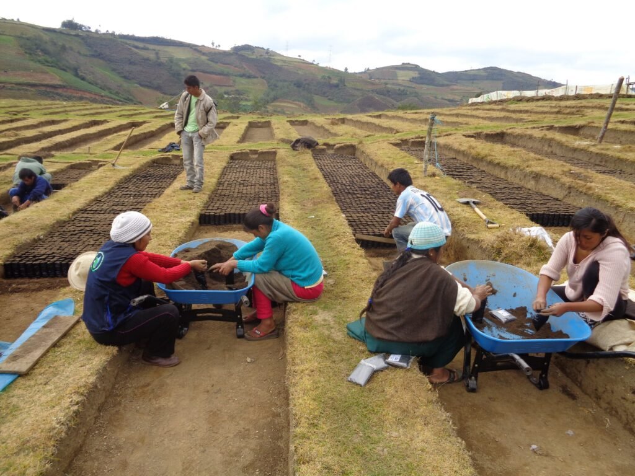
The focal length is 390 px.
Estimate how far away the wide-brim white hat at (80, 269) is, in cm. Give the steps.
Opposite edges: (89, 251), (76, 290)
True span ≈ 36.4 cm
Span in pixels = √((89 − 76)² + (290 − 251)²) = 41 px
Depth = focal length × true span / span in pixels = 390 × 36.4 / 41 = 346.2 cm
